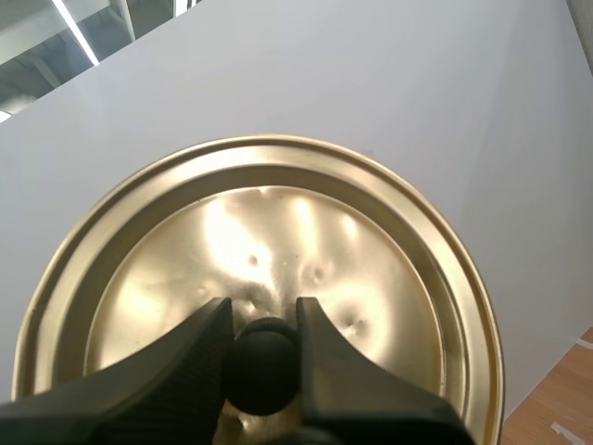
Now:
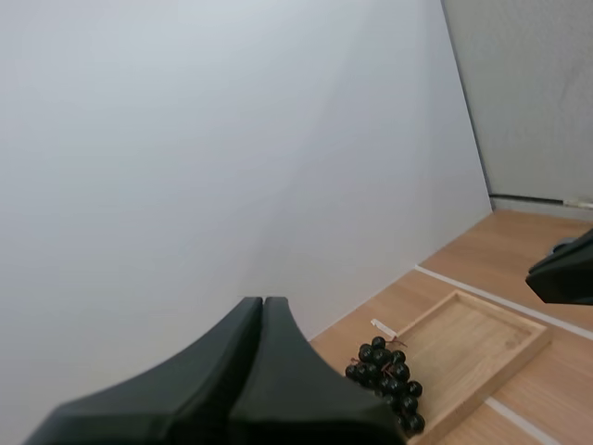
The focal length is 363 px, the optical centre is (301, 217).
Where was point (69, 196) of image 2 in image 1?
hidden
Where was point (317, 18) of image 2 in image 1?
[456, 110]
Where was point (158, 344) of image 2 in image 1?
out of view
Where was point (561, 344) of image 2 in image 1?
out of view
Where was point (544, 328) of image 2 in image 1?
out of view
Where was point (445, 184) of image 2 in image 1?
out of view
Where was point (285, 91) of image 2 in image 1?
[434, 204]
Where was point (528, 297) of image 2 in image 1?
out of view
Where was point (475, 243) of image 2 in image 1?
out of view
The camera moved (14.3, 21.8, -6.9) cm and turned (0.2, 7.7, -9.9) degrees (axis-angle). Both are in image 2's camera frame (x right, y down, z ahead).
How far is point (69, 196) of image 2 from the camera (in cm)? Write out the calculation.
Match in image 1: hidden, so can't triangulate
Depth ≈ 48.8 cm
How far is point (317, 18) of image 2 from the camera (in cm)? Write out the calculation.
Match in image 1: (456, 110)
Lens distortion: small
Corrected for the turn = (456, 110) rotated by (-0.2, -7.7, 9.9) degrees = (416, 139)
Parallax in y = 139 − 18 = 121 px
Pixels from centre = 139 − 217 = -78 px
Depth = (focal length × move down − pixels from centre × move ahead) / parallax = (363 × 21.8 − (-78) × (-6.9)) / 121 = (7913.4 − 538.2) / 121 = 7375.2 / 121 = 61.0 cm
